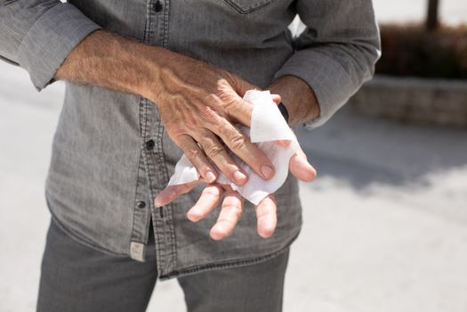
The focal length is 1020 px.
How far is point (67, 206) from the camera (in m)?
1.498
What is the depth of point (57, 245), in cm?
150.4
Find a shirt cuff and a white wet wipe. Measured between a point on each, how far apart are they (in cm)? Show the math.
Shirt cuff: pixel (52, 42), depth ≈ 133.2 cm
White wet wipe: pixel (264, 141), depth ≈ 125.7 cm
Offset across the image ≈ 30.4 cm
Depth offset = 133.2 − 125.7 = 7.5 cm
Distance = √(offset across the image² + depth offset²) = √(30.4² + 7.5²) = 31.3 cm
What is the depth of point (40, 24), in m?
1.339
